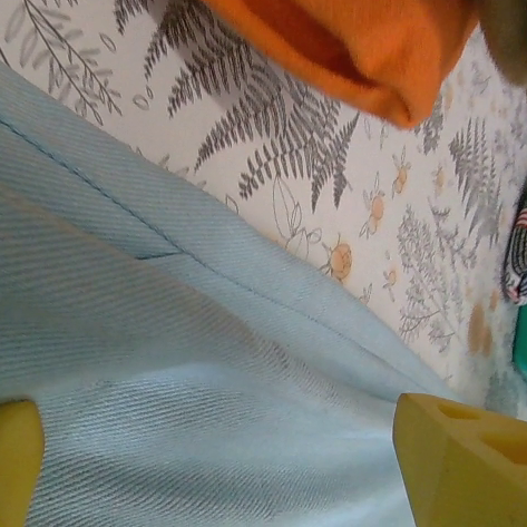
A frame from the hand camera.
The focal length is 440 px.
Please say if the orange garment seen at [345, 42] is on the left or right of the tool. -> right
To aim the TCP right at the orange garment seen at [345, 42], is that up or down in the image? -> up
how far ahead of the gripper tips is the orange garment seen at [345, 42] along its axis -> 0.048 m
